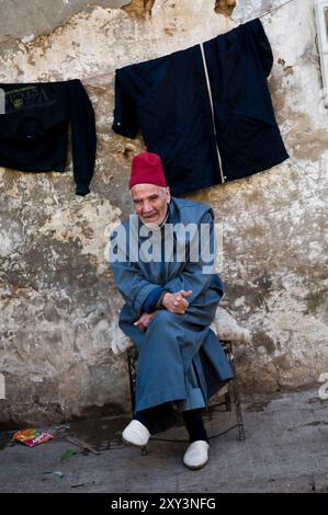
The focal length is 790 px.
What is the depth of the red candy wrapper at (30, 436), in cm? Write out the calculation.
Opposite edges: (12, 437), (54, 437)
Actual size ≈ 26.1 cm
Size in pixels = 54 - 12 = 42 px
Distance = focal length × actual size / size in pixels = 790 × 26.1 / 42 = 490.9 cm
